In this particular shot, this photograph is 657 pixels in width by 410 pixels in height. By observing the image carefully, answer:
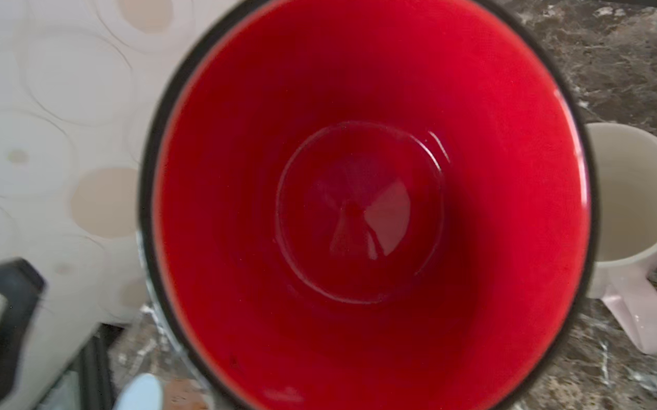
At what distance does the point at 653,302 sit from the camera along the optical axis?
0.461 ft

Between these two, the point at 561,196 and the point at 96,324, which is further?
the point at 96,324

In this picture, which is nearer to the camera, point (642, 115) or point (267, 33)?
point (267, 33)

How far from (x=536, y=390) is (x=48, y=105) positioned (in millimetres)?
575

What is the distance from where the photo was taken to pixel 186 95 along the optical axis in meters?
0.07

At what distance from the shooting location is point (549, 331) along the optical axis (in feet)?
0.21

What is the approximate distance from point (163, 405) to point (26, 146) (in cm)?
33.6

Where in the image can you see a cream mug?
(636, 204)

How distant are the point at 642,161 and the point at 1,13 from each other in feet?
1.91

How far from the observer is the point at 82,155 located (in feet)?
1.64

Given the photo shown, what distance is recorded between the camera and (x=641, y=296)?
0.14 meters

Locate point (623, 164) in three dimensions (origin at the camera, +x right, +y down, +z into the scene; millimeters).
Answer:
(172, -22, 181)

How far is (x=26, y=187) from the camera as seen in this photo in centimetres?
49.0

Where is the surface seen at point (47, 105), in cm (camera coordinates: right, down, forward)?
(-32.3, -10.8, 46.4)

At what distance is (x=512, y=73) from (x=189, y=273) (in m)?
0.08

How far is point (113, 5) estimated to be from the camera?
45.0 cm

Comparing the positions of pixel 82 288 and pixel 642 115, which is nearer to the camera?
pixel 642 115

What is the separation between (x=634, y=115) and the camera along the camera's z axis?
26.1cm
